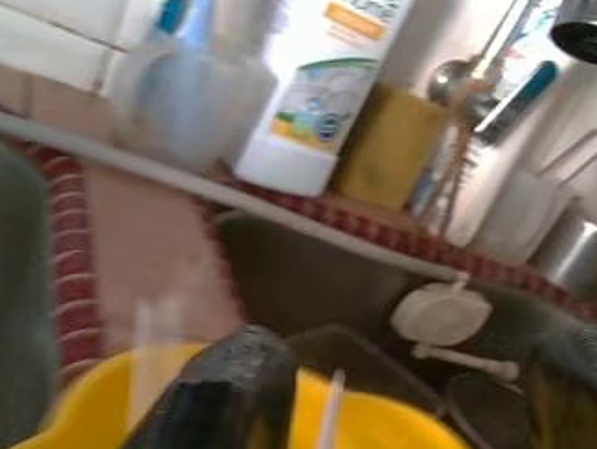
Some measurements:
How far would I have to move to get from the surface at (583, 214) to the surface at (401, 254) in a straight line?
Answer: 7.7 in
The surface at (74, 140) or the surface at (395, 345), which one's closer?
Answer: the surface at (74, 140)
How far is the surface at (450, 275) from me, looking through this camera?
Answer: 23.4 in
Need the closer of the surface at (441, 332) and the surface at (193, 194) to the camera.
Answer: the surface at (193, 194)
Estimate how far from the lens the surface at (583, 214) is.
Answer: 25.9 in
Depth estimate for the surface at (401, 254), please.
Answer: 22.9 in
